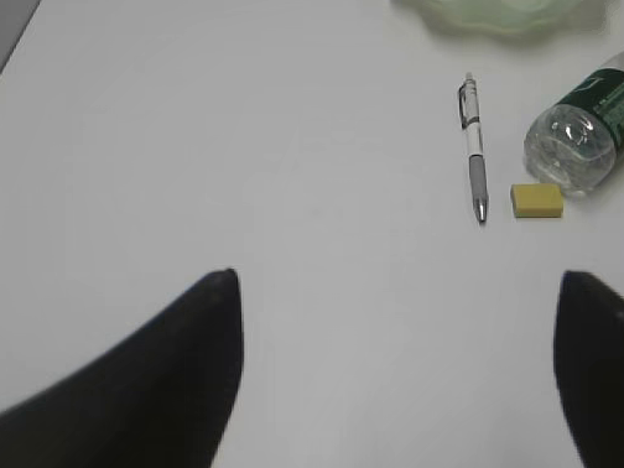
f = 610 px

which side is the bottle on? Right.
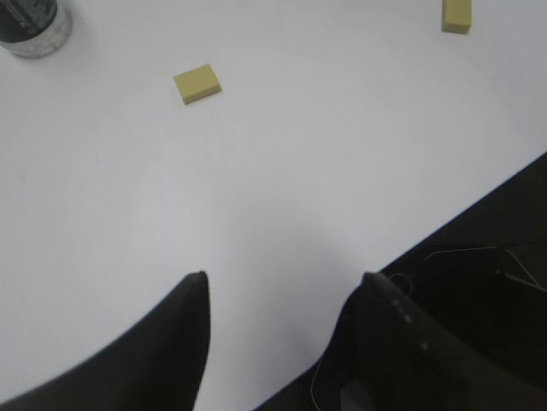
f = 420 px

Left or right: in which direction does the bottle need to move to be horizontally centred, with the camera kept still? Right.
